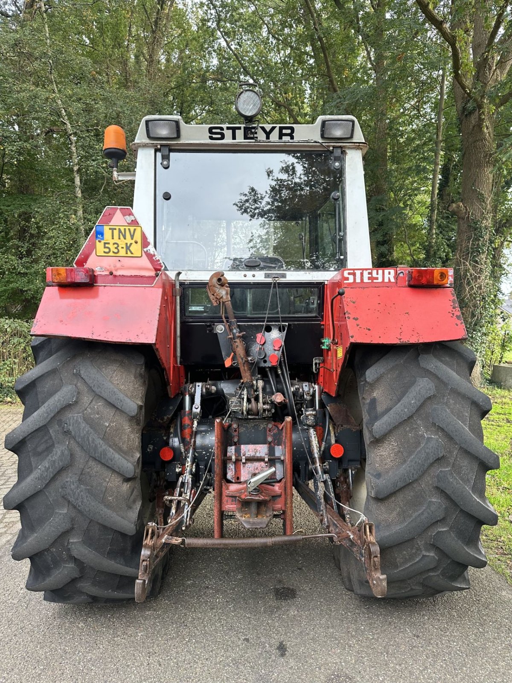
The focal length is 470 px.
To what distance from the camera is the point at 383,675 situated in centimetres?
190

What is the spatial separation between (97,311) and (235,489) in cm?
103

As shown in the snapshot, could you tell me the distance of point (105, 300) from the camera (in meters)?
2.12

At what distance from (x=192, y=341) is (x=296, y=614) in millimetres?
1552

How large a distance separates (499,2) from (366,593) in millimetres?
7850

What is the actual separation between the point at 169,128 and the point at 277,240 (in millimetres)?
998

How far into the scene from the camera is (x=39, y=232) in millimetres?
11352

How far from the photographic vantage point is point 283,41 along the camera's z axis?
489 inches

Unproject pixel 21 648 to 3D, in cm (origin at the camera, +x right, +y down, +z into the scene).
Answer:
(-105, 137, 210)

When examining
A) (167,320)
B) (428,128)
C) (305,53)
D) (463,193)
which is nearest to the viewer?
(167,320)

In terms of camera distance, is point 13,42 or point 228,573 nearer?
point 228,573

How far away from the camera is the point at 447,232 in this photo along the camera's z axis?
405 inches

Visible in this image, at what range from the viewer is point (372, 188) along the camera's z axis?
36.0ft

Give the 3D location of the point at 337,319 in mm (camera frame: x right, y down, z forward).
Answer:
(412, -111, 2379)

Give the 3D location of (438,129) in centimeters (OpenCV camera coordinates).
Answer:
(383, -445, 986)

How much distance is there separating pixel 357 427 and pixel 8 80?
37.3 ft

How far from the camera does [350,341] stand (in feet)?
6.73

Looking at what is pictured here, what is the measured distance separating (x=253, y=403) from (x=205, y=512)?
1490 mm

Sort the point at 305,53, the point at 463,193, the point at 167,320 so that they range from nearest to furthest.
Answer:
the point at 167,320
the point at 463,193
the point at 305,53

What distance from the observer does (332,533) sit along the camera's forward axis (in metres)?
2.11

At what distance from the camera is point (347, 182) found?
10.1ft

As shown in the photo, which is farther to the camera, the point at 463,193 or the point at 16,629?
the point at 463,193

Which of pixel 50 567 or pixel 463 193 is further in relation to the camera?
pixel 463 193
